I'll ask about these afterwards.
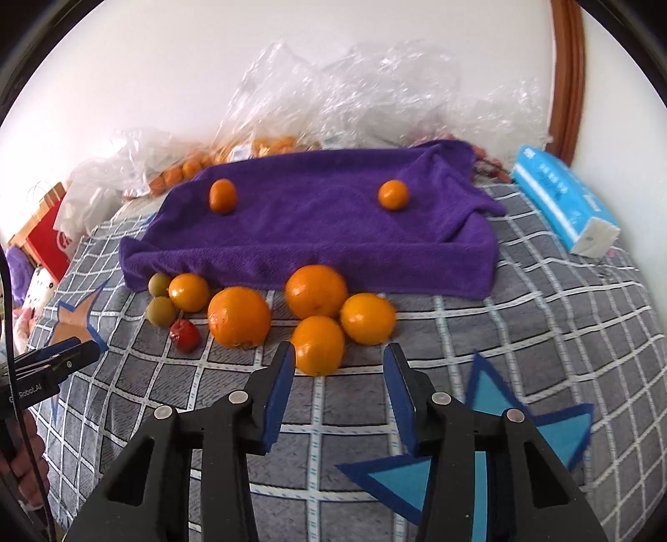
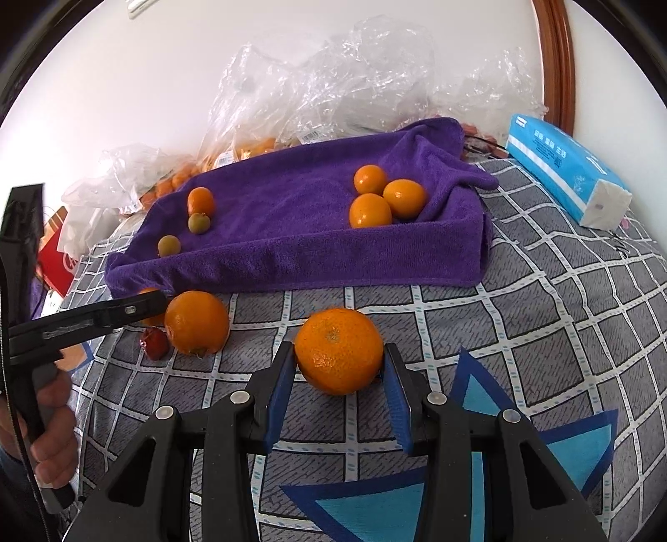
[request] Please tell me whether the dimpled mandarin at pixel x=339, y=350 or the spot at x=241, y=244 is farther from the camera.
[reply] The spot at x=241, y=244
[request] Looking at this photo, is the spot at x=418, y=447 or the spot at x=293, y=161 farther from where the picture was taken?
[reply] The spot at x=293, y=161
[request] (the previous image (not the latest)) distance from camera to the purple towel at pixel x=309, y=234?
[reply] About 23.7 centimeters
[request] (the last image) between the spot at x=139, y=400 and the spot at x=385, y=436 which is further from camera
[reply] The spot at x=139, y=400
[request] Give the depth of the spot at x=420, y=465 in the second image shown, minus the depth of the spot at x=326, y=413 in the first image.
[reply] -4.5 centimeters
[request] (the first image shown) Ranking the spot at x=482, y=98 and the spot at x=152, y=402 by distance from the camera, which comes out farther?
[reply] The spot at x=482, y=98
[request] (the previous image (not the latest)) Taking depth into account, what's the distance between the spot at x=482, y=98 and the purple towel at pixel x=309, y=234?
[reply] About 43.4 centimeters
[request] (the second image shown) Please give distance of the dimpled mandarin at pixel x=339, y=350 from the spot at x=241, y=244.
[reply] About 10.0 centimeters
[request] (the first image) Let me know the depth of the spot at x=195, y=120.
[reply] About 40.0 centimeters
